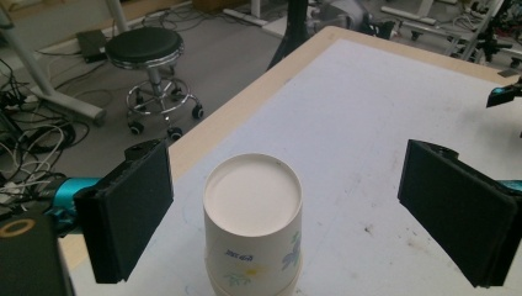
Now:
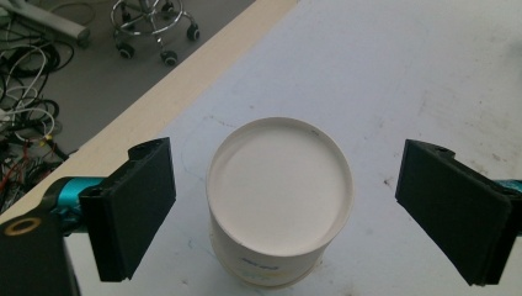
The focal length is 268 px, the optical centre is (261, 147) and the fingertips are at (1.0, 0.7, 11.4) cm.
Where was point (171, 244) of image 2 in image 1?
[169, 290]
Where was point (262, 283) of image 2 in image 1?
[246, 292]
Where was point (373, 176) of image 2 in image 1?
[355, 225]
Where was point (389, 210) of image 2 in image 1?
[371, 255]
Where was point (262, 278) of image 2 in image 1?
[245, 280]
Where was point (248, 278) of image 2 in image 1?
[233, 288]
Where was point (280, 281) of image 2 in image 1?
[260, 291]
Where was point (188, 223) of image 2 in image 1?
[186, 271]
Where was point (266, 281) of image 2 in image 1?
[248, 288]
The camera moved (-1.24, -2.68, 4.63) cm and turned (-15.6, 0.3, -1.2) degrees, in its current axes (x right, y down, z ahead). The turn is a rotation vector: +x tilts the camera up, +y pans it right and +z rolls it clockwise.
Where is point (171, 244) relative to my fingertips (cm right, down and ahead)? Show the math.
Same point in image 1: (169, 290)
Lens distortion: small
Corrected for the turn = (169, 290) rotated by (15.6, -0.3, 1.2) degrees = (174, 205)
Parallax in y = 205 - 244 = -39 px
Pixels from centre = 205 - 147 = 58 px
Depth = (focal length * move down - pixels from centre * move ahead) / parallax = (268 * (-2.68) - 58 * 4.63) / (-39) = (-718.24 - 268.54) / (-39) = -986.78 / (-39) = 25.3 cm
Right of the camera = (x - centre x) * depth / focal length = (171 - 261) * 25.3 / 268 = -8.5 cm
Down from the camera = (y - centre y) * depth / focal length = (244 - 147) * 25.3 / 268 = 9.2 cm
Offset = (right, down, depth) - fingertips = (-8.5, 9.2, 25.3) - (1.0, 0.7, 11.4) = (-9.5, 8.5, 13.9) cm
Between the fingers? no
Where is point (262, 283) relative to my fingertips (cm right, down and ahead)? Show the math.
Same point in image 1: (246, 292)
Lens distortion: small
Corrected for the turn = (246, 292) rotated by (15.6, -0.3, 1.2) degrees = (244, 208)
Parallax in y = 208 - 283 = -75 px
Pixels from centre = 208 - 147 = 61 px
Depth = (focal length * move down - pixels from centre * move ahead) / parallax = (268 * (-2.68) - 61 * 4.63) / (-75) = (-718.24 - 282.43) / (-75) = -1000.67 / (-75) = 13.3 cm
Right of the camera = (x - centre x) * depth / focal length = (262 - 261) * 13.3 / 268 = 0.0 cm
Down from the camera = (y - centre y) * depth / focal length = (283 - 147) * 13.3 / 268 = 6.7 cm
Offset = (right, down, depth) - fingertips = (0.0, 6.7, 13.3) - (1.0, 0.7, 11.4) = (-1.0, 6.0, 1.9) cm
Between the fingers? no
